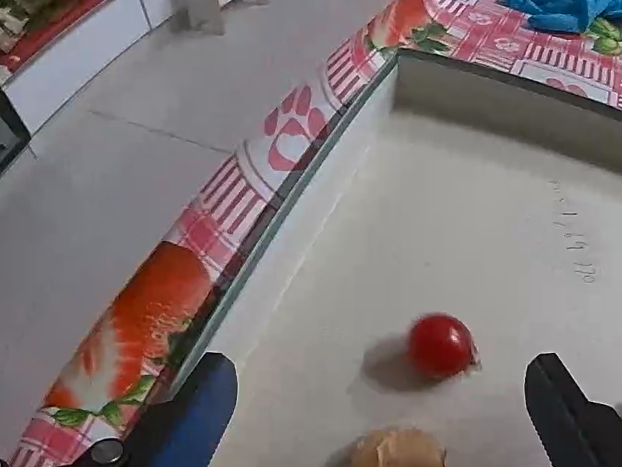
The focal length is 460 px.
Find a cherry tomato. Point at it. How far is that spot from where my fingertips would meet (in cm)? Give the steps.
Where the fingertips would meet: at (378, 356), depth ≈ 13.1 cm
Cherry tomato: at (439, 340), depth ≈ 15.1 cm
Ahead = object depth − fingertip depth = 15.1 − 13.1 = 2.0 cm
Right of the fingertips ≈ 2.0 cm
Down from the fingertips ≈ 0.0 cm
Distance = √(ahead² + right² + down²) = √(2.0² + 2.0² + 0.0²) = 2.8 cm
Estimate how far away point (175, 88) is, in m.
1.203
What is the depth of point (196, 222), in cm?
17.5
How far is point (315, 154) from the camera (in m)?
0.195
